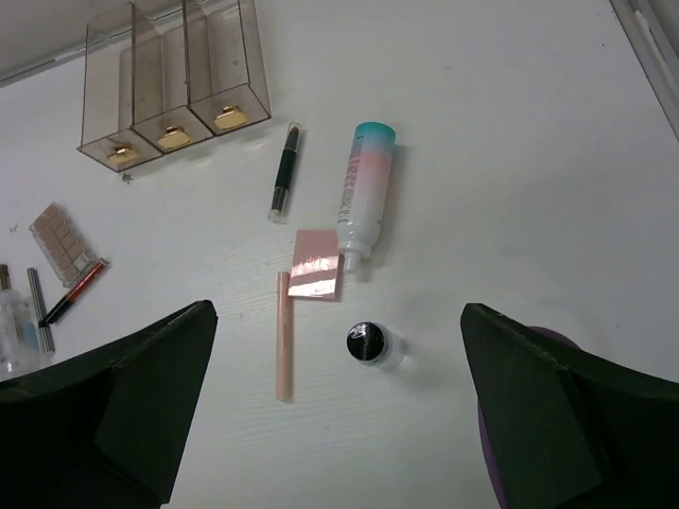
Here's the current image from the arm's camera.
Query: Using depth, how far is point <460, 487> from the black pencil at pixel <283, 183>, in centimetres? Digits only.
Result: 34.3
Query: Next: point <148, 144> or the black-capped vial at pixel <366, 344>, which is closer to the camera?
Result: black-capped vial at pixel <366, 344>
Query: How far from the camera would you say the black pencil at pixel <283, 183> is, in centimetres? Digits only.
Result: 47.3
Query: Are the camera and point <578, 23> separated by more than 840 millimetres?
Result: No.
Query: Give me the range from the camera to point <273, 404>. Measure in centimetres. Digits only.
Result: 41.5
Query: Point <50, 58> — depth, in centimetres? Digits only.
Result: 69.9
